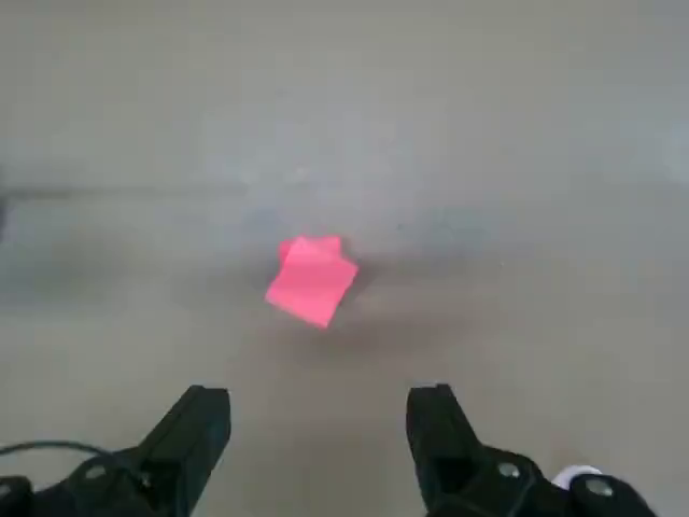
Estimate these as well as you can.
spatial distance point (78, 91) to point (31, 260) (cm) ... 19.5
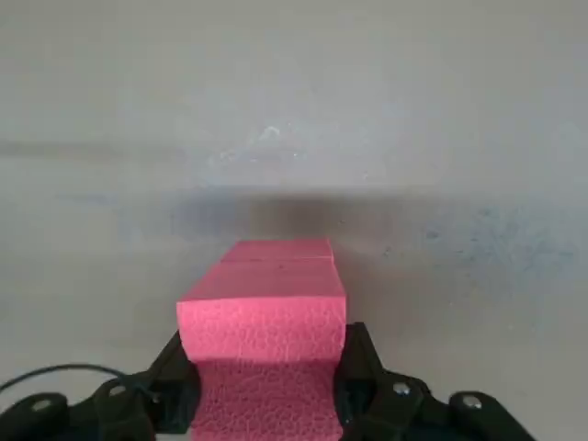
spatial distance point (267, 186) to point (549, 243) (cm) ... 19.9
